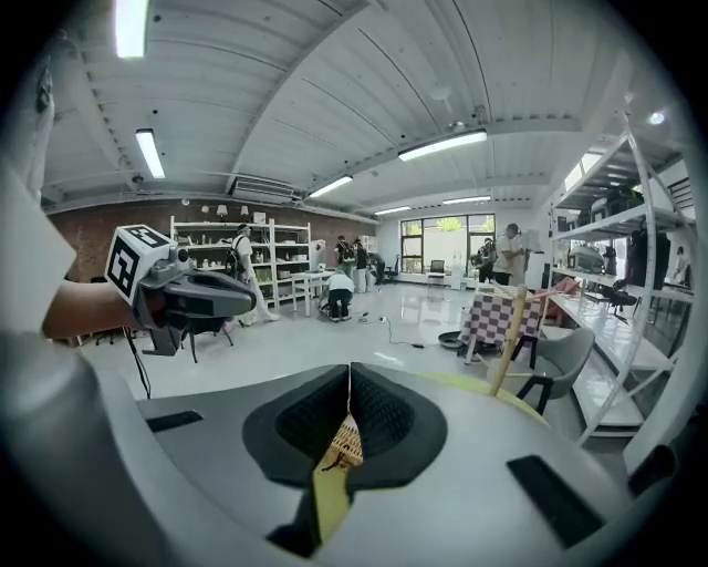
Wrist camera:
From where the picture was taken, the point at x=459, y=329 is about 227 centimetres away.
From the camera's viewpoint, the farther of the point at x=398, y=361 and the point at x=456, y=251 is the point at x=456, y=251.
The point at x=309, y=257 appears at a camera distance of 408 centimetres.
